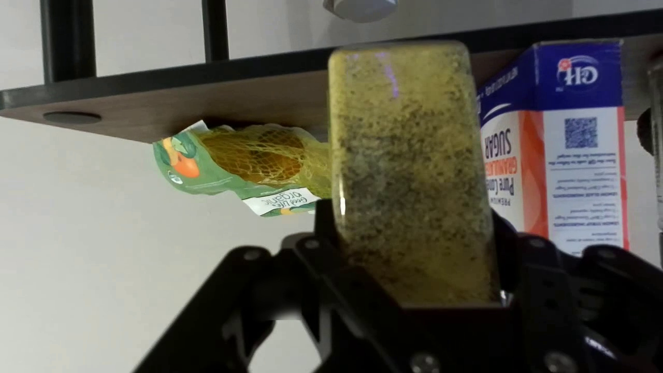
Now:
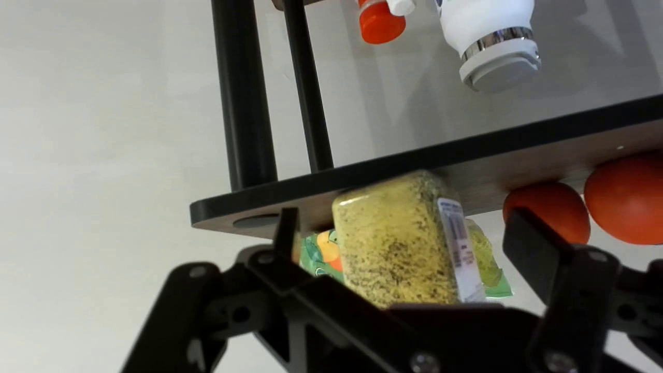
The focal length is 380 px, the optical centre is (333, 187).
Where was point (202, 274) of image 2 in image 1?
on the gripper
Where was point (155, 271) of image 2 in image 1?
[73, 162]
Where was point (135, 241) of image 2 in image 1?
[54, 131]
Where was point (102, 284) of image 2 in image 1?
[22, 170]
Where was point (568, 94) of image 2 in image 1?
hidden
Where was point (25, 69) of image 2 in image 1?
out of view
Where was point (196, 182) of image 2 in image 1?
hidden
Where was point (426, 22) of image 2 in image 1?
out of view
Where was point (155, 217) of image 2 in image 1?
hidden
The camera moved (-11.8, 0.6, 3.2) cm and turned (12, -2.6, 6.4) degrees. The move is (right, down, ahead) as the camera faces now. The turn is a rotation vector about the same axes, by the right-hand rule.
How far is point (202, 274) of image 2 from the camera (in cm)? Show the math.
Same point in image 1: it moves with the camera, so can't triangulate
Estimated depth: about 10.5 cm
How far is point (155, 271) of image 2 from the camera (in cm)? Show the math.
Same point in image 1: (73, 162)
Lens distortion: small
Without the rotation = (73, 162) rotated by (-12, 2.6, -6.4) degrees = (97, 269)
Parallax in x = 97 - 155 = -58 px
Pixels from centre = 97 - 333 = -236 px
Depth = (focal length * move right - pixels from centre * move ahead) / parallax = (380 * (-11.8) - (-236) * 3.2) / (-58) = (-4484 - (-755.2)) / (-58) = -3728.8 / (-58) = 64.3 cm
